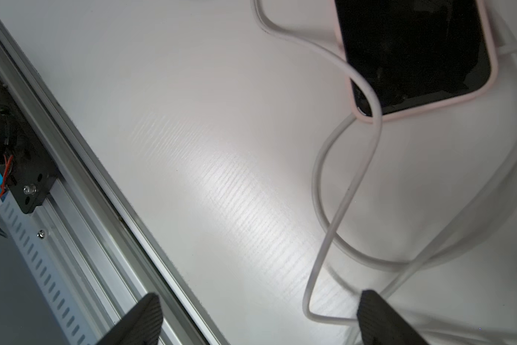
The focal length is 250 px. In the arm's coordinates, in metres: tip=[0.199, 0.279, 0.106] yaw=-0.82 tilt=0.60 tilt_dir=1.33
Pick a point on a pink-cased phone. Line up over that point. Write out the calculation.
Pink-cased phone: pixel (447, 102)
Spot straight below the gripper: (309, 242)
Error right in the image ≈ 0.084 m
Error up in the image ≈ 0.089 m
Image right, in the arm's axes = (cos(yaw), sin(yaw)) = (cos(-0.82), sin(-0.82)) = (0.682, -0.731)
Image up, in the arm's axes = (-sin(yaw), cos(yaw)) = (0.731, 0.682)
Move = error right · image right + error up · image up = 0.084 · (0.682, -0.731) + 0.089 · (0.731, 0.682) = (0.122, -0.001) m
Target = tip + move = (0.199, 0.279) + (0.122, -0.001) = (0.321, 0.278) m
Distance to move = √(0.122² + (-0.001)²) = 0.122 m
Lined up to begin with (within 0.02 m)? 0.122 ≥ 0.02, so no
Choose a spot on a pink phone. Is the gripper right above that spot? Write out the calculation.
Pink phone: pixel (415, 31)
Spot straight below the gripper: (309, 242)
Error right in the image ≈ 0.066 m
Error up in the image ≈ 0.130 m
Image right, in the arm's axes = (cos(yaw), sin(yaw)) = (cos(-0.82), sin(-0.82)) = (0.682, -0.731)
Image up, in the arm's axes = (-sin(yaw), cos(yaw)) = (0.731, 0.682)
Move = error right · image right + error up · image up = 0.066 · (0.682, -0.731) + 0.130 · (0.731, 0.682) = (0.140, 0.040) m
Target = tip + move = (0.199, 0.279) + (0.140, 0.040) = (0.339, 0.319) m
Distance to move = √(0.140² + 0.040²) = 0.146 m
Lined up (within 0.02 m)? 0.146 ≥ 0.02, so no
